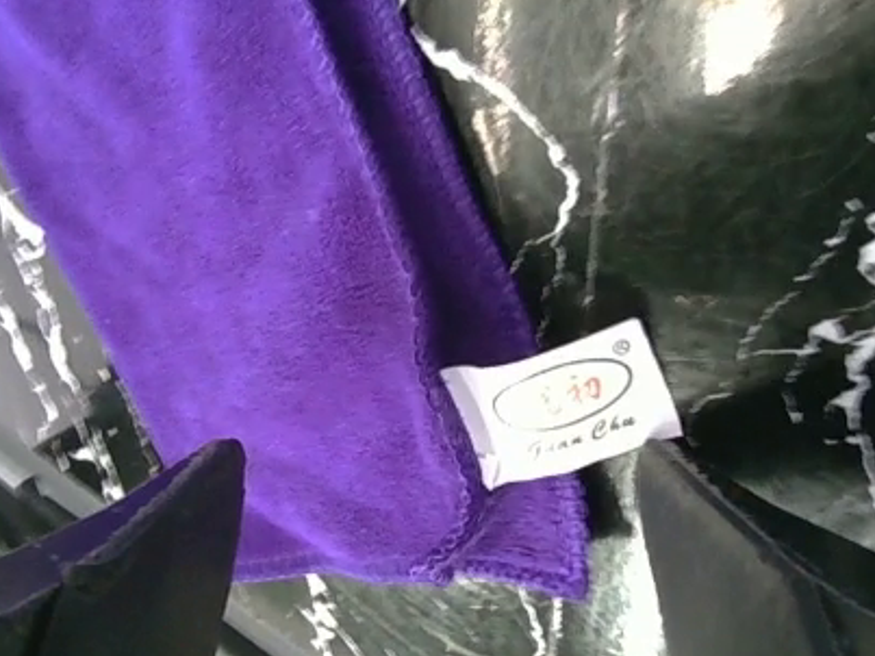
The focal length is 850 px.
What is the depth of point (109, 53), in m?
0.184
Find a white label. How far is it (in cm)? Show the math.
Location: (563, 409)
Edges: (467, 431), (662, 379)
Size in the image = sqrt((662 - 467)^2 + (431 - 379)^2) = 202 px
Real size: about 3.5 cm
Distance from the camera = focal length * real size / size in the image = 850 * 3.5 / 202 = 14.7 cm
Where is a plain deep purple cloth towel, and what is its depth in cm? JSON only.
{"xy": [159, 3], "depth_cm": 16.6}
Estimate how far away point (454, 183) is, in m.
0.145
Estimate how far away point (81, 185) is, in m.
0.219
